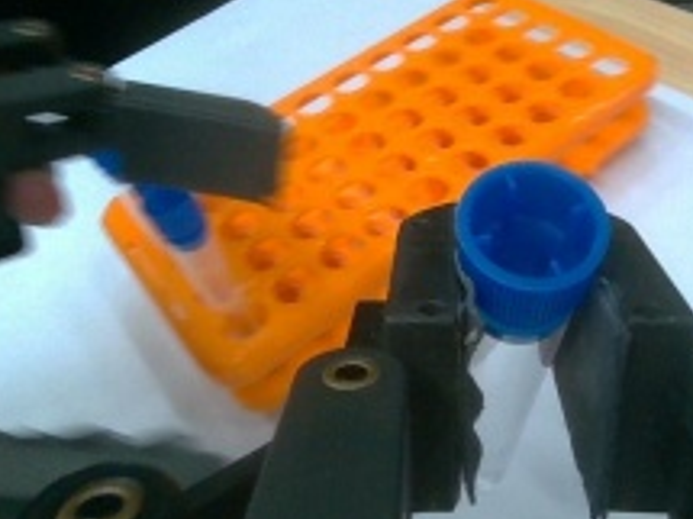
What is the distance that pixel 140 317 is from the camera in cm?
35.0

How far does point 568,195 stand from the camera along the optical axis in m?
0.081

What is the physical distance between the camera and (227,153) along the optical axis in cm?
17.7

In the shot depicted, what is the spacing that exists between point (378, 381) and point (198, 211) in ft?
0.535

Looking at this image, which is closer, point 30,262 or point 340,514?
point 340,514

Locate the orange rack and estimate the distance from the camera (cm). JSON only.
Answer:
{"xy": [404, 146], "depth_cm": 30.9}

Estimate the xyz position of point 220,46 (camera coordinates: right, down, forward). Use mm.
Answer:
(-85, -148, 494)

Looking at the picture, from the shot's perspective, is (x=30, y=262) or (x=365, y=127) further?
(x=30, y=262)

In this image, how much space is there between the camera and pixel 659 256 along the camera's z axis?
296mm

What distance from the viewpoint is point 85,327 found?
35.5 cm

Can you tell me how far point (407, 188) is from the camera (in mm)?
293

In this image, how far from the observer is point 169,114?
0.170m

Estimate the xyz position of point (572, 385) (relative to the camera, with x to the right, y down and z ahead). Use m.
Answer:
(0.029, 0.016, 0.089)

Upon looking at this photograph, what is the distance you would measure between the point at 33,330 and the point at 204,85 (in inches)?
7.55

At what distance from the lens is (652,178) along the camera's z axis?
0.325m

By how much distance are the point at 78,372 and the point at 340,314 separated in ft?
0.454

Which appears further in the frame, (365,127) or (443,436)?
(365,127)

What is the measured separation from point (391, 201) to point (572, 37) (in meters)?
0.135
